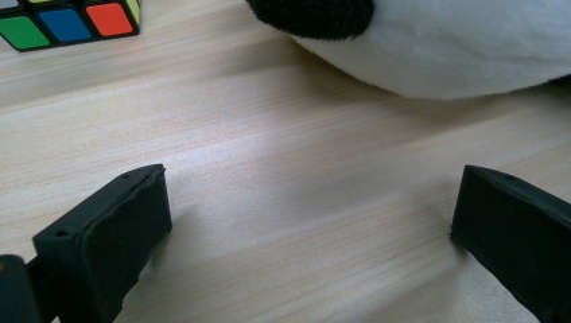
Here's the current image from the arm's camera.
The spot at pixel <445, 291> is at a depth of 8.8 centimeters.
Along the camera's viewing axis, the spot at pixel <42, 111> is 11.8 centimeters out.
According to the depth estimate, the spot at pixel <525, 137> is 11.3 centimeters from the camera.
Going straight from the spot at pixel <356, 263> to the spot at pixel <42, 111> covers 13.5 centimeters.
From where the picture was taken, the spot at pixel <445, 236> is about 9.6 centimeters away.
